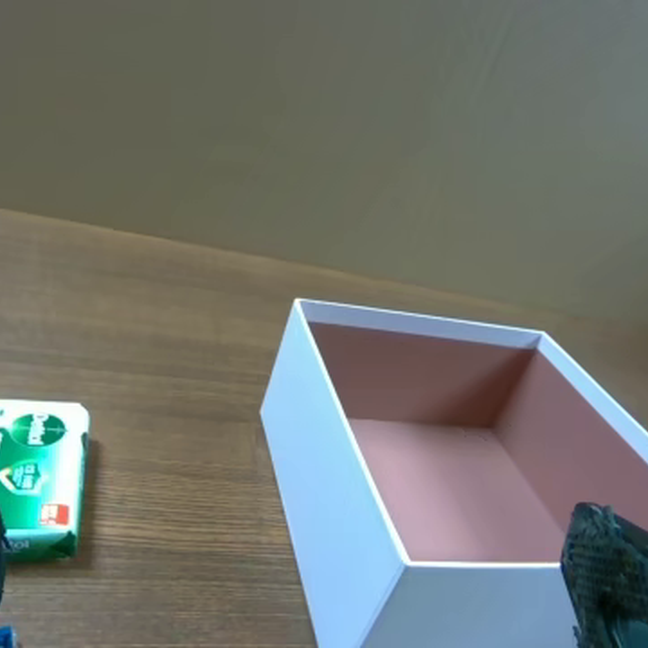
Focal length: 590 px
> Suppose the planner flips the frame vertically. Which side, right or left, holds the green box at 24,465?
Left
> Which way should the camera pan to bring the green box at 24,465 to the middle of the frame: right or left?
Left
